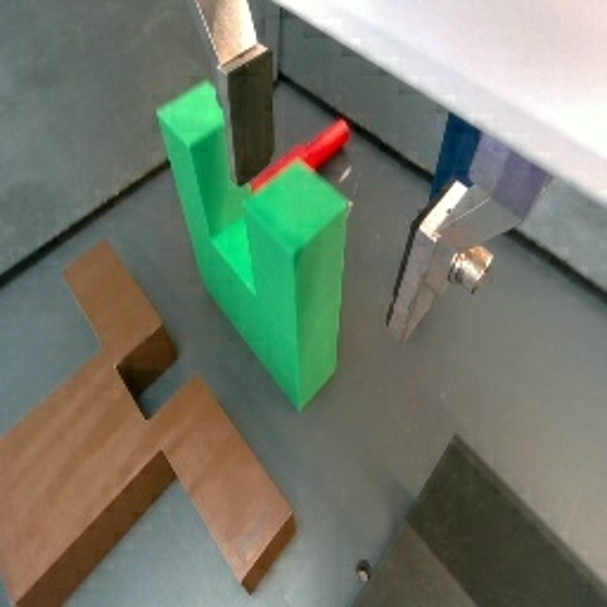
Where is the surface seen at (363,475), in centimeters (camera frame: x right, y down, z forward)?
(3.6, 6.7, 19.6)

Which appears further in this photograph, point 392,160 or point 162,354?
point 392,160

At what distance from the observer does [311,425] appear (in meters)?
0.210

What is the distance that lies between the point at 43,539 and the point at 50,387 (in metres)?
0.088

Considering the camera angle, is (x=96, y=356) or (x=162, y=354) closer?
(x=96, y=356)

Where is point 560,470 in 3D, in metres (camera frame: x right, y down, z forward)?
(0.139, 0.065, 0.193)

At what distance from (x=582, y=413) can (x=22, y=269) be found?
376 mm

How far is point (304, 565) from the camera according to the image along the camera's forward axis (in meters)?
0.178

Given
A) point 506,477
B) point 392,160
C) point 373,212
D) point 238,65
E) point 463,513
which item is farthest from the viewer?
point 392,160

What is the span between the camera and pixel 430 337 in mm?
233

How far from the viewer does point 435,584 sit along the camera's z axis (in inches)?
6.57

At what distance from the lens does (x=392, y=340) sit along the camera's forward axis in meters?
0.234

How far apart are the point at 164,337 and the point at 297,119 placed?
21.0 cm

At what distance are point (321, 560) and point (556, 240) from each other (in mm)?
218

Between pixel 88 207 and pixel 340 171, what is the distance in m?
0.202

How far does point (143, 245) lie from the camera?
0.918 ft

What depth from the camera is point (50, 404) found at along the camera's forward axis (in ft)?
0.617

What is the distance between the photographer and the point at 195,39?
1.073 feet

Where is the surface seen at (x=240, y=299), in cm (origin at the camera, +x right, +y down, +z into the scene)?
(-3.1, -0.3, 20.6)

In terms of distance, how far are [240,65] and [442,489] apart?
15.5 centimetres

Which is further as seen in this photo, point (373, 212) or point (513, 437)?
point (373, 212)

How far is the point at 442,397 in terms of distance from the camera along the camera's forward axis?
0.215m

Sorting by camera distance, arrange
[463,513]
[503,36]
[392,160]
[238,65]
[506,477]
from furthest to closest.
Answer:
1. [392,160]
2. [506,477]
3. [463,513]
4. [238,65]
5. [503,36]
